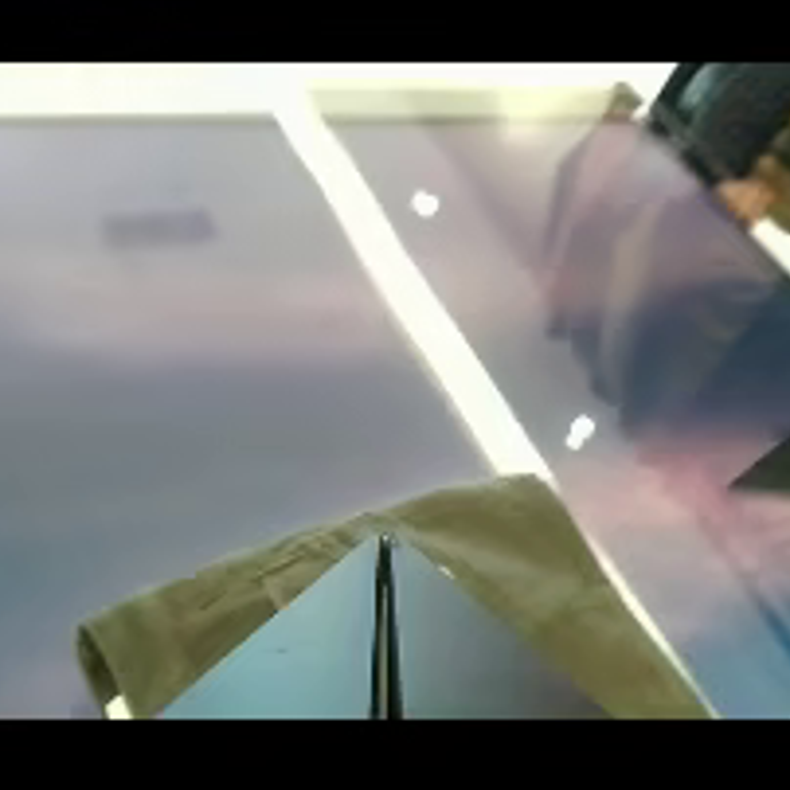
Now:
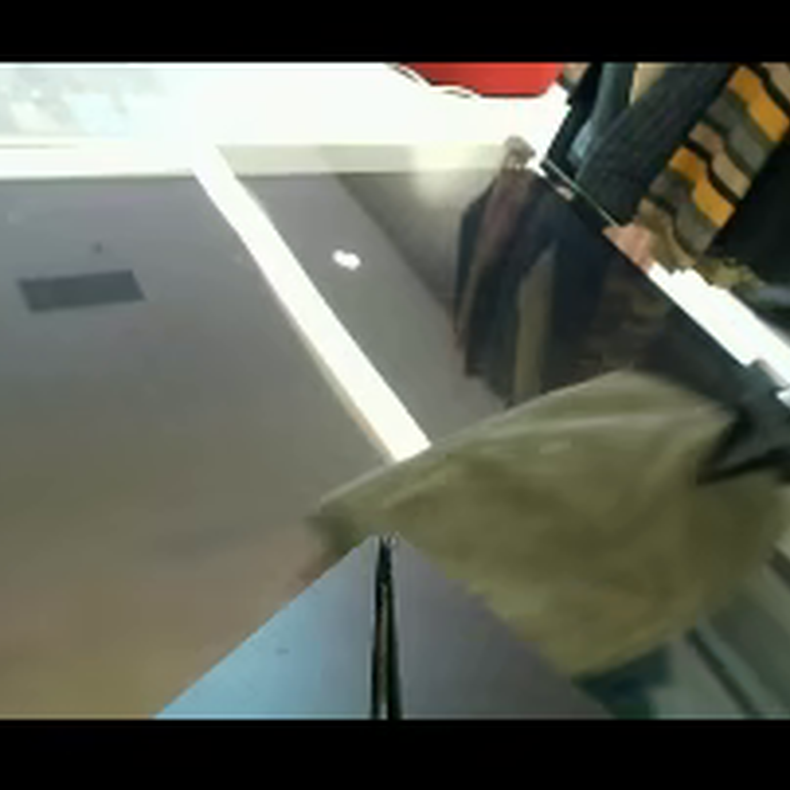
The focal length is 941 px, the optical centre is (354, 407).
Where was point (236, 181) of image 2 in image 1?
[323, 126]
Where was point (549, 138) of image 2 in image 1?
[658, 86]
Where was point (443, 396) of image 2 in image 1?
[530, 363]
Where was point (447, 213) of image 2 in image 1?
[539, 163]
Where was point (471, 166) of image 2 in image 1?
[568, 113]
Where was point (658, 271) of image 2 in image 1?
[774, 233]
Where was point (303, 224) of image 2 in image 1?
[387, 171]
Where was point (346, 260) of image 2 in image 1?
[431, 211]
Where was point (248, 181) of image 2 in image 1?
[334, 126]
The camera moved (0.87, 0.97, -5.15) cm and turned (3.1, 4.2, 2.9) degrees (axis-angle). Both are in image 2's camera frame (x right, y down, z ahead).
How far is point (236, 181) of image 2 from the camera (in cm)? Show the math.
Same point in image 1: (323, 126)
Lens distortion: small
With the camera's turn undone = (323, 126) rotated by (-3.1, -4.2, -2.9) degrees = (242, 183)
Disparity in x = 242 - 236 = 6 px, too small to triangulate
Depth ≈ 110.6 cm
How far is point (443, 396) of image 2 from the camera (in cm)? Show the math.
Same point in image 1: (530, 363)
Lens distortion: small
With the camera's turn undone = (530, 363) rotated by (-3.1, -4.2, -2.9) degrees = (458, 407)
Disparity in x = 458 - 443 = 15 px
Pixels from centre = 458 - 354 = 104 px
Depth = (focal length × move right - pixels from centre × move ahead) / disparity = (941 × 0.87 - 104 × (-5.15)) / 15 = (818.67 - (-535.6)) / 15 = 1354.27 / 15 = 90.3 cm
